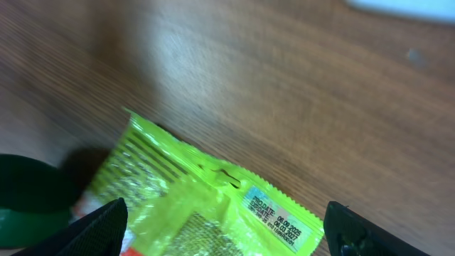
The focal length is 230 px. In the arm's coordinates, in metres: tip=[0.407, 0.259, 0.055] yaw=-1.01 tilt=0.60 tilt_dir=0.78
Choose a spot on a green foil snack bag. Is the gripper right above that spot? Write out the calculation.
Green foil snack bag: pixel (207, 210)
Going straight down, the gripper lands at: (236, 197)
Gap right in the picture ≈ -0.018 m
Gap up in the picture ≈ -0.009 m
Picture right, in the arm's axes = (cos(yaw), sin(yaw)) = (cos(-1.01), sin(-1.01)) = (0.532, -0.847)
Picture up, in the arm's axes = (-sin(yaw), cos(yaw)) = (0.847, 0.532)
Move = gap right * picture right + gap up * picture up = -0.018 * (0.532, -0.847) + (-0.009) * (0.847, 0.532) = (-0.017, 0.010) m
Goal = tip + move = (0.407, 0.259) + (-0.017, 0.010) = (0.390, 0.269) m
Distance to move = sqrt((-0.017)^2 + 0.010^2) = 0.01972 m
Lined up (within 0.02 m)? 0.01972 < 0.02, so yes
